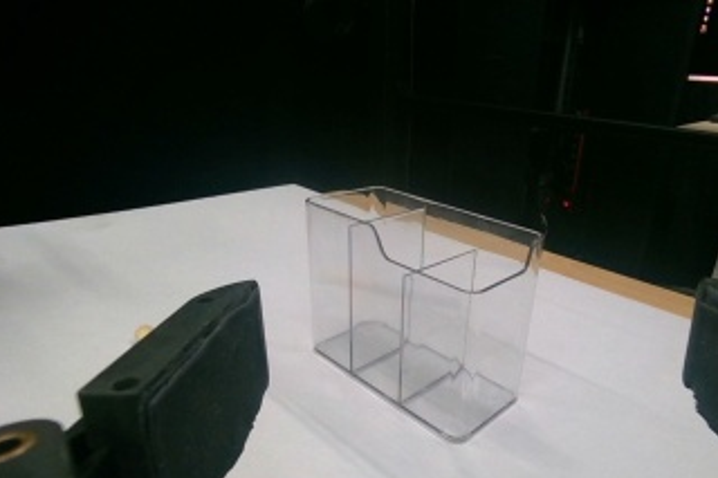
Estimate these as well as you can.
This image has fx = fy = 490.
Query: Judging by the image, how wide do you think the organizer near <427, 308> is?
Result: Roughly 13.3 cm.
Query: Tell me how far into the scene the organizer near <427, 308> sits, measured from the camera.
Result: 23.4 cm from the camera.
